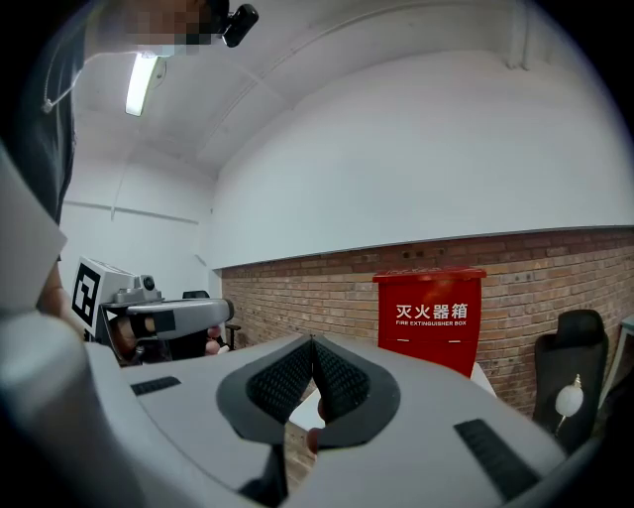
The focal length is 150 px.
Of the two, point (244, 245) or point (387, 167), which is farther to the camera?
point (244, 245)

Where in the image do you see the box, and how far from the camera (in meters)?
(429,317), 0.378 meters

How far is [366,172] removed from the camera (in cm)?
77.8

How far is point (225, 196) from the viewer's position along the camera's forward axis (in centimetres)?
184.5

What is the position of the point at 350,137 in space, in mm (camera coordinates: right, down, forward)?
(257, -859, 838)

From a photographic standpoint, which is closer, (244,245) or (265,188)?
(265,188)

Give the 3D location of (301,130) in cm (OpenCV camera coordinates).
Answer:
(-10.2, -119.3, 109.4)

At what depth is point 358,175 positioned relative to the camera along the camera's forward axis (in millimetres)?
807

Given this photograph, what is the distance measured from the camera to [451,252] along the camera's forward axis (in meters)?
0.63

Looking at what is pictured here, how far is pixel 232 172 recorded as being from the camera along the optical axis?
1.81 meters

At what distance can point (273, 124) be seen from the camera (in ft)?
4.45

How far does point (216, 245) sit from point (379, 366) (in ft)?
7.57

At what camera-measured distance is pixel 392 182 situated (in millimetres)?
693

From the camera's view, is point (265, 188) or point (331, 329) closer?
point (331, 329)

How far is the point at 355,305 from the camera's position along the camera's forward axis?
92.7 centimetres

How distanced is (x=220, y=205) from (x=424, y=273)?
8.001ft

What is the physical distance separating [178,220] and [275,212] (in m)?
1.73

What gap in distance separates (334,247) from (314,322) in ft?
1.98
